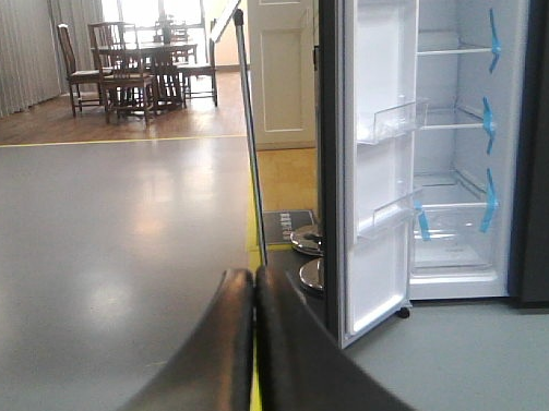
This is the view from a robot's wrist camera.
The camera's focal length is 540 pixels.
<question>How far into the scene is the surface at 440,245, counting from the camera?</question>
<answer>The distance between the lens and the surface at 440,245 is 189.4 cm.</answer>
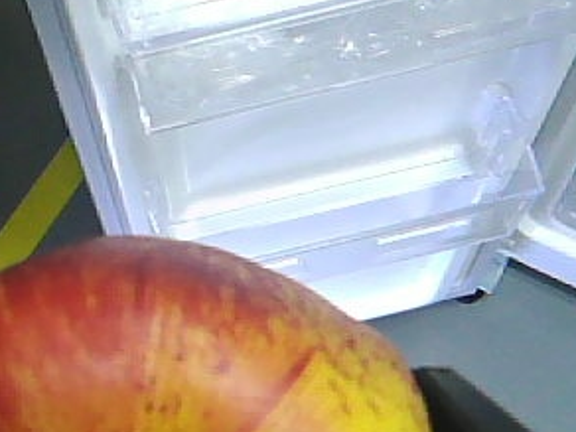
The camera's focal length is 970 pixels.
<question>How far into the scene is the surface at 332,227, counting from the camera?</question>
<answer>The distance between the lens and the surface at 332,227 is 73.7 cm.</answer>
